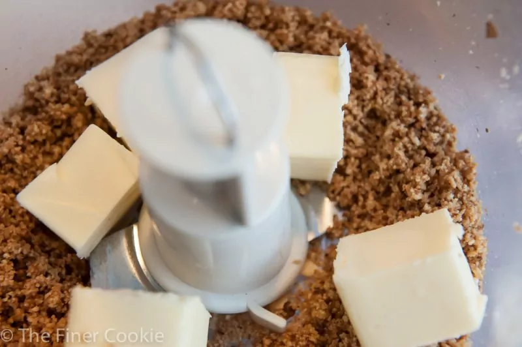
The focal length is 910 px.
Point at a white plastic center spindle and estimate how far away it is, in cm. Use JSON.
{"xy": [211, 162], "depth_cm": 25.4}
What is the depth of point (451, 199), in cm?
33.9
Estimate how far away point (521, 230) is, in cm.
37.2
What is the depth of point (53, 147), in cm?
35.3
